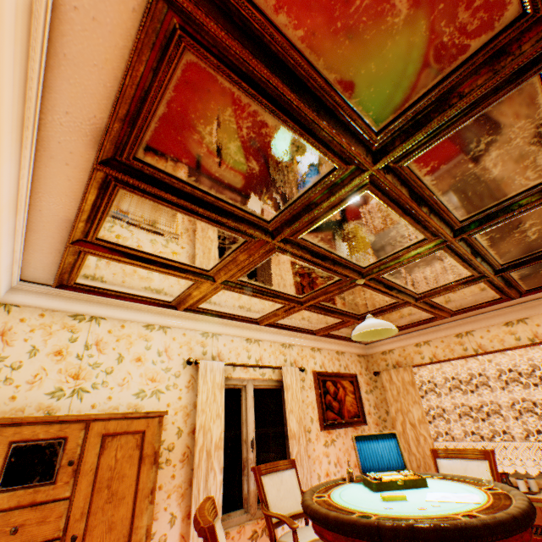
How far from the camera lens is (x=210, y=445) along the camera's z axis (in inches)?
132

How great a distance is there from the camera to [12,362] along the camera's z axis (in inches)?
103

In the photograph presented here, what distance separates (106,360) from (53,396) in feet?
1.79

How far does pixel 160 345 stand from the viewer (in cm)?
358

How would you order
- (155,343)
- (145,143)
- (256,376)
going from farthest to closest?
(256,376) → (155,343) → (145,143)

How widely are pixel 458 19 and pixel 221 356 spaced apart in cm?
408

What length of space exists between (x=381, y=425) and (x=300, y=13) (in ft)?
22.8

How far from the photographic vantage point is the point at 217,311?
13.0 feet

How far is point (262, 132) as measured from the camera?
5.09 ft

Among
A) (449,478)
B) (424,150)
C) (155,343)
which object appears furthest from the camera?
(155,343)

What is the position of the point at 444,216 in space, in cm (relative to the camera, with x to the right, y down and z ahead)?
(149, -47, 233)

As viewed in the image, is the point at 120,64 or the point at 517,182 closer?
the point at 120,64

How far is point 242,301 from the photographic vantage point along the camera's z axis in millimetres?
3723

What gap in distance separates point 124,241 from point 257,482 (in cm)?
299

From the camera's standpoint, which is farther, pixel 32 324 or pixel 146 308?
pixel 146 308

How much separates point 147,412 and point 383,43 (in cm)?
320

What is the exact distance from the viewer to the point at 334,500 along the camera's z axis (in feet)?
7.04

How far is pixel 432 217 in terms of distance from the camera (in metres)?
2.29

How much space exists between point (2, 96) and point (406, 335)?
6.69 meters

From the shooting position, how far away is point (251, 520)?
136 inches

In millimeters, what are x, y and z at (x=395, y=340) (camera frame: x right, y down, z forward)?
(2820, 1588, 6160)

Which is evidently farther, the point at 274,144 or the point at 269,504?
the point at 269,504

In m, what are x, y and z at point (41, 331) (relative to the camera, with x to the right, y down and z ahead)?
(-2.42, 0.64, 2.85)
